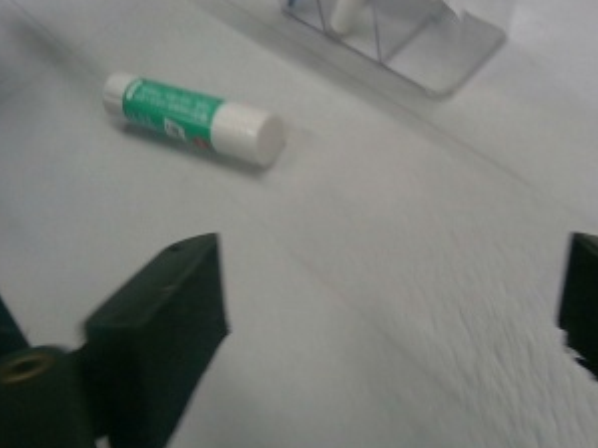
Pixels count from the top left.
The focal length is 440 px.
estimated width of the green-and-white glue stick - 0.9 inches.
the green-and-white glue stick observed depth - 8.1 inches.
